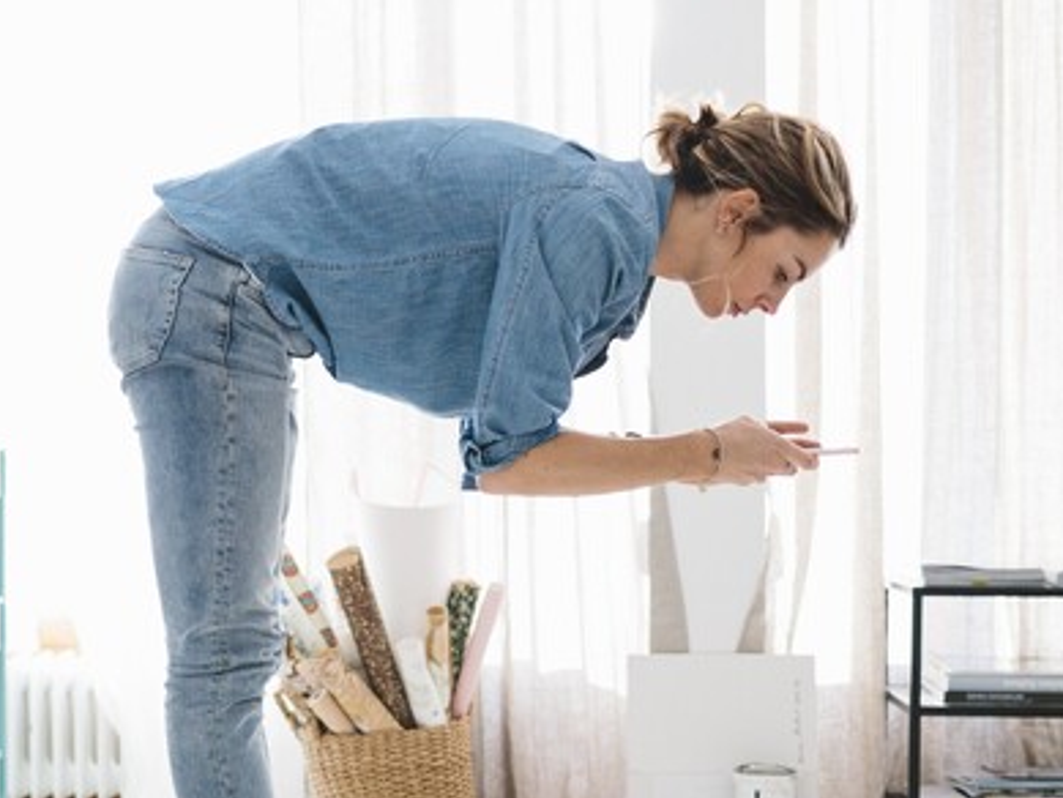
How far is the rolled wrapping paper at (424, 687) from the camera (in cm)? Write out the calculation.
Endpoints: (413, 636), (439, 726)
Physical span ≈ 15.7 cm
Span in pixels = sqrt((439 - 413)^2 + (726 - 636)^2) = 94 px
Focal length ≈ 1770 px
Distance from the camera = focal length * physical span / span in pixels = 1770 * 15.7 / 94 = 295.6 cm
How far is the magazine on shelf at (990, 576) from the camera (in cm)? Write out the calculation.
Endpoints: (920, 576), (1046, 576)
Physical span ≈ 20.6 cm
Span in pixels = 1046 - 920 = 126 px
Distance from the camera = focal length * physical span / span in pixels = 1770 * 20.6 / 126 = 289.4 cm
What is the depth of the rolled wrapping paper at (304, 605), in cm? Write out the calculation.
Endpoints: (280, 558), (336, 649)
Physical span ≈ 18.0 cm
Span in pixels = sqrt((336 - 280)^2 + (649 - 558)^2) = 107 px
Distance from the camera = focal length * physical span / span in pixels = 1770 * 18.0 / 107 = 297.8 cm
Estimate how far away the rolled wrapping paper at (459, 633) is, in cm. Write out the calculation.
Endpoints: (474, 581), (452, 675)
Physical span ≈ 16.6 cm
Span in pixels = sqrt((474 - 452)^2 + (675 - 581)^2) = 97 px
Distance from the camera = focal length * physical span / span in pixels = 1770 * 16.6 / 97 = 302.9 cm
